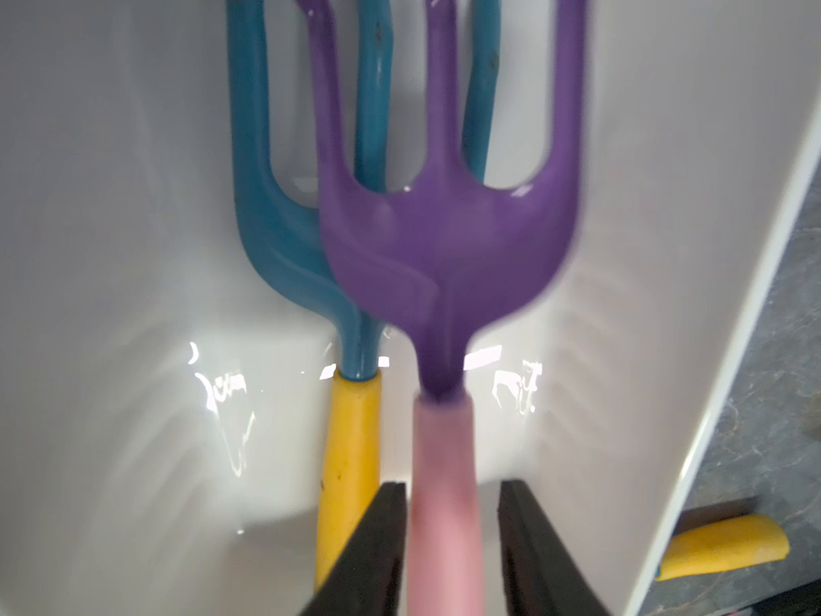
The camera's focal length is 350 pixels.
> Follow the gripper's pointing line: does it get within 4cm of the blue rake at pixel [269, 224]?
no
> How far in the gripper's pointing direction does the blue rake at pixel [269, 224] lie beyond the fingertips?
3.2cm
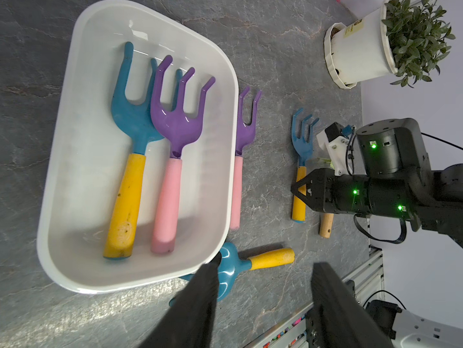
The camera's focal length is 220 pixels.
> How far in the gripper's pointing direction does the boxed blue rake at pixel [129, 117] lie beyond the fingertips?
16.7cm
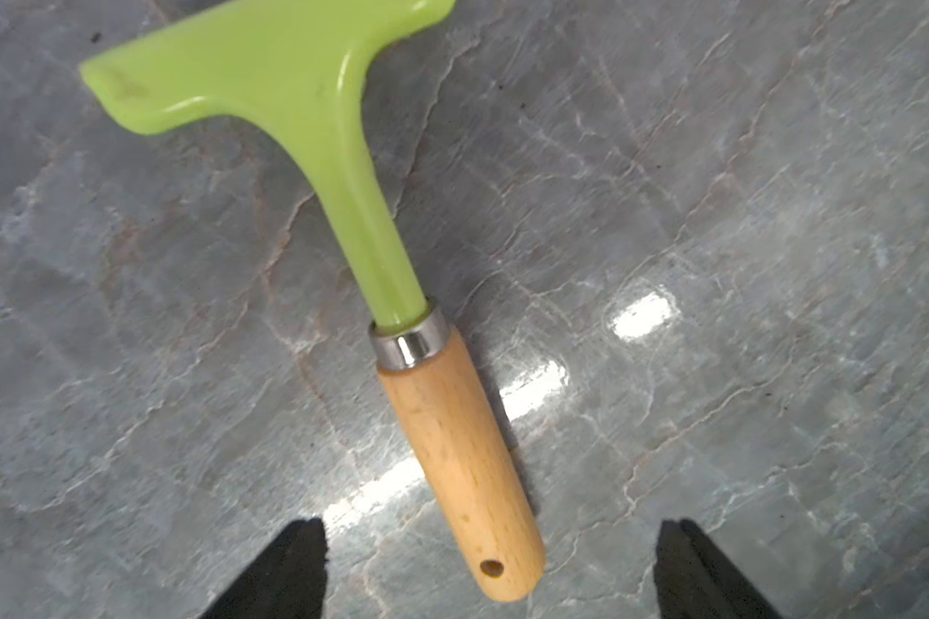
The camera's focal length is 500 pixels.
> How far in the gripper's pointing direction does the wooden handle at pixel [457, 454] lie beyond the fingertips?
3.1cm
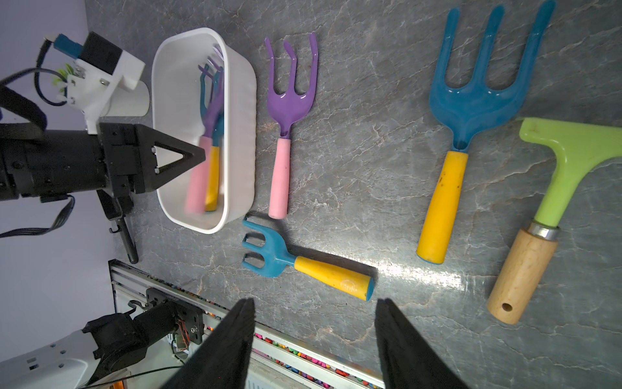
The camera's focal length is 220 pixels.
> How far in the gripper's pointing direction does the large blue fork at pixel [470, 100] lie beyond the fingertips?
14.9cm
